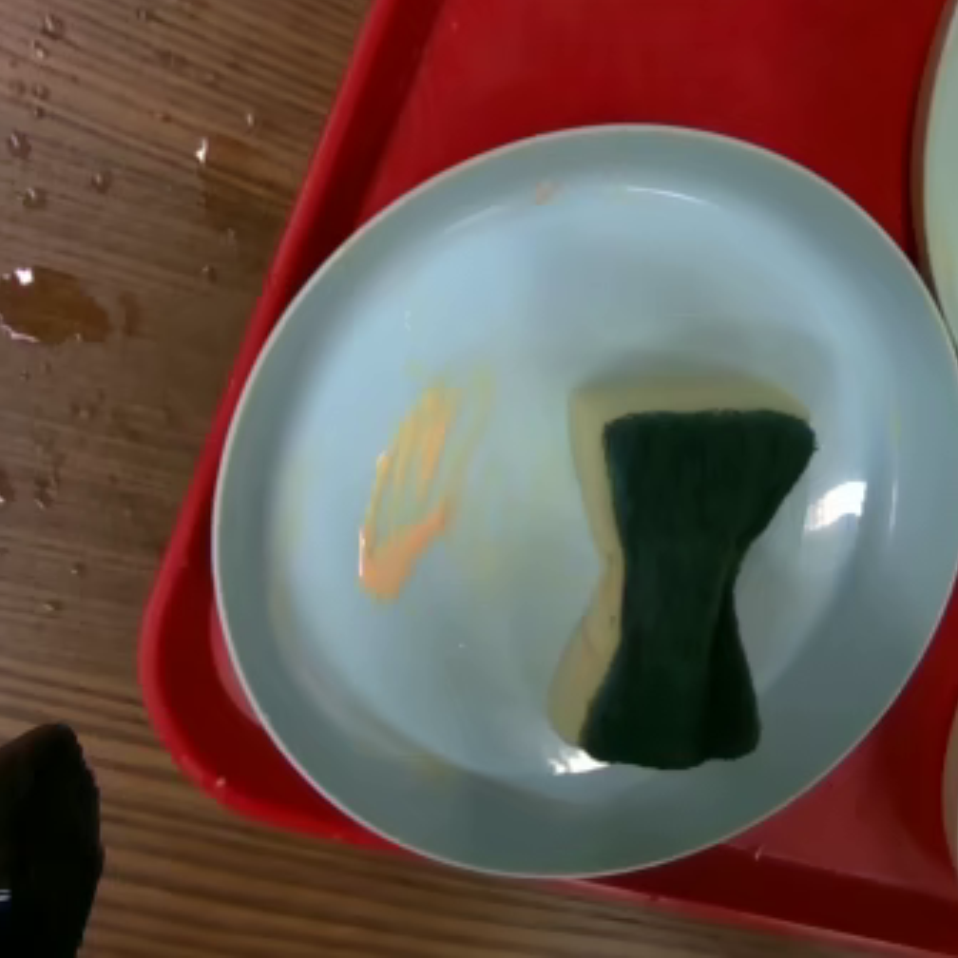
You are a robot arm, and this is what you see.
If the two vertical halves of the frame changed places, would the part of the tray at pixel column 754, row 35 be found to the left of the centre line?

yes

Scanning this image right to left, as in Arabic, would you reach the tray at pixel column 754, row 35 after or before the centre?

before

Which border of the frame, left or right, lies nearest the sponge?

right

